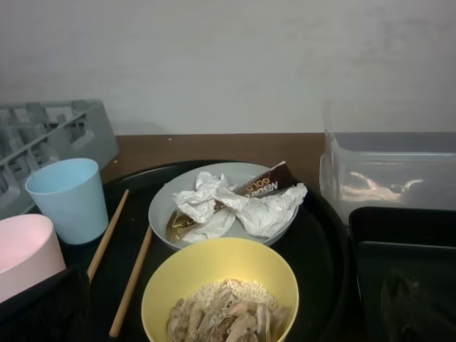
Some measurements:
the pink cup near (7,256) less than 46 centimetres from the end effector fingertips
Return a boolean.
true
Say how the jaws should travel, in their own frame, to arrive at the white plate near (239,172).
right by 0.7 centimetres, down by 12.6 centimetres, forward by 35.1 centimetres
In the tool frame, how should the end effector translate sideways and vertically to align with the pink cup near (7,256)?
left by 22.7 centimetres, down by 13.4 centimetres
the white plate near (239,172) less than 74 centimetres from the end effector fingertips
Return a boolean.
true
